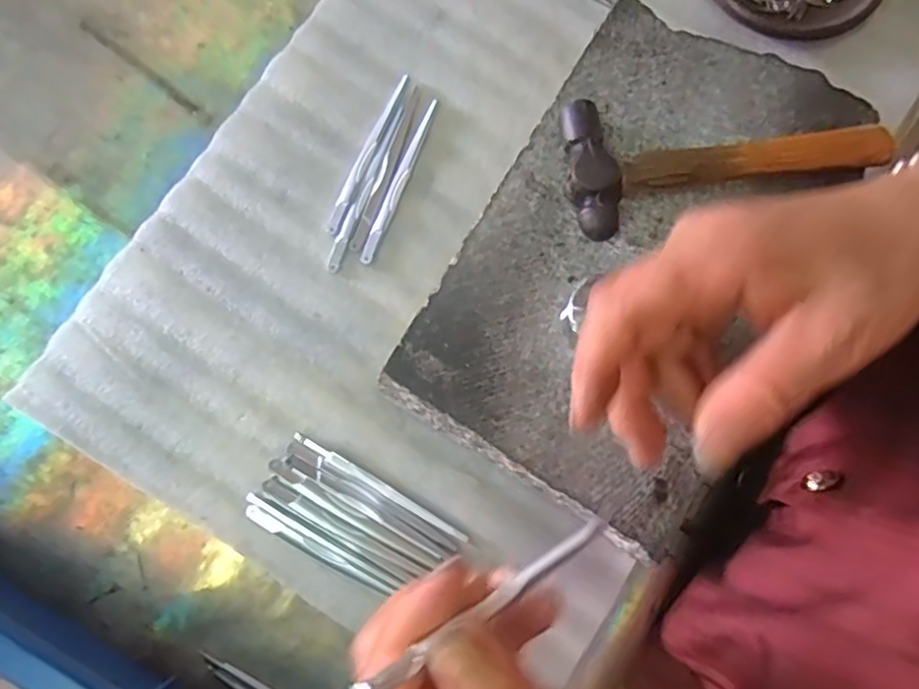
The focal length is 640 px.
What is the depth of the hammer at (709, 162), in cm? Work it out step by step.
Opposite edges: (559, 127), (891, 156)
Physical span parallel to the image plane: about 15.6 cm
Span in pixels = sqrt((891 - 559)^2 + (156 - 127)^2) = 333 px
Depth = focal length * physical span / span in pixels = 640 * 15.6 / 333 = 30.0 cm
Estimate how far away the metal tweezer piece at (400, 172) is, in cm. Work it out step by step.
Opposite edges: (437, 98), (362, 263)
Physical span parallel to the image plane: about 10.1 cm
Span in pixels = sqrt((437 - 362)^2 + (263 - 98)^2) = 181 px
Depth = focal length * physical span / span in pixels = 640 * 10.1 / 181 = 35.7 cm
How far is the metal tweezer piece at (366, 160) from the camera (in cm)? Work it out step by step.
Opposite edges: (408, 74), (328, 232)
Physical span parallel to the image plane: about 10.0 cm
Span in pixels = sqrt((408 - 328)^2 + (232 - 74)^2) = 177 px
Depth = focal length * physical span / span in pixels = 640 * 10.0 / 177 = 36.2 cm
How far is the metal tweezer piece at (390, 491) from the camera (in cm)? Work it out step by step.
Opposite edges: (293, 437), (466, 542)
Physical span parallel to the image plane: about 10.5 cm
Span in pixels = sqrt((466 - 293)^2 + (542 - 437)^2) = 202 px
Depth = focal length * physical span / span in pixels = 640 * 10.5 / 202 = 33.3 cm
